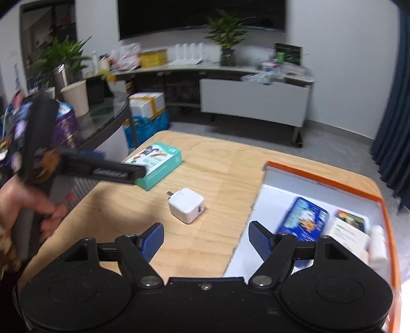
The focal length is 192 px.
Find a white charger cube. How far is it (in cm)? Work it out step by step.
Pixel: (187, 205)
Edges: (172, 194), (200, 214)
Apparent size = sqrt((200 - 172)**2 + (214 - 194)**2) = 34 px
Physical size ~ 5.0 cm
Distance from the camera = focal length * physical size / apparent size = 192 * 5.0 / 34 = 28.2 cm
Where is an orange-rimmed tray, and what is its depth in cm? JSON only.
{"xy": [322, 179], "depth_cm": 26.9}
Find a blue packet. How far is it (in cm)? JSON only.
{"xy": [305, 220], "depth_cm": 22.4}
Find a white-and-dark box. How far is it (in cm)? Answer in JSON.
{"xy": [351, 227], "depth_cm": 18.0}
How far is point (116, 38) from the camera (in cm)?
130.4
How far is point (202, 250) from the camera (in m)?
0.24
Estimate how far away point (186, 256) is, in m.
0.23
